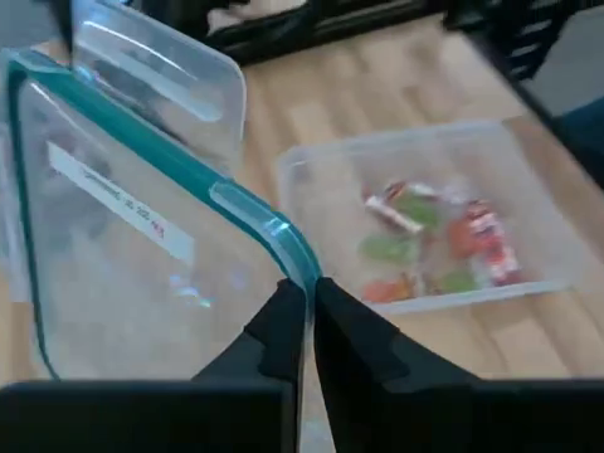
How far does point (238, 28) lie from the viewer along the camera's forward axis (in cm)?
57.8

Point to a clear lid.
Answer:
[121,239]

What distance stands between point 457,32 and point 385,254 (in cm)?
41.0

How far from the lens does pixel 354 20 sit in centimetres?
62.8

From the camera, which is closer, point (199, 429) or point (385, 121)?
point (199, 429)

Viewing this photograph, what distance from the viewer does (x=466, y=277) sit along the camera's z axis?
420 millimetres

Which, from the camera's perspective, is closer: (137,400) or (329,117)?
(137,400)

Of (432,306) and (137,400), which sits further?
(432,306)

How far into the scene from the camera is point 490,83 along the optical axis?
571 millimetres

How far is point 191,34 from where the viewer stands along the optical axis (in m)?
0.52

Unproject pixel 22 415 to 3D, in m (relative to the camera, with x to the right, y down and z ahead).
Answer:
(-0.024, 0.016, 0.033)

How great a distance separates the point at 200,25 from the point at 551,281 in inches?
20.04

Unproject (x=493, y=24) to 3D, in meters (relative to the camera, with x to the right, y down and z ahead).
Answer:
(0.307, -0.325, 0.675)

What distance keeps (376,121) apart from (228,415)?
53.7 centimetres

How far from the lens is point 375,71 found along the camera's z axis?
0.59 metres

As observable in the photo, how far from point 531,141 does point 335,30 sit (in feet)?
1.05

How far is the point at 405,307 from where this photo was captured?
403mm

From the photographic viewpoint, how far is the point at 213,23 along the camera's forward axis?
1.872ft
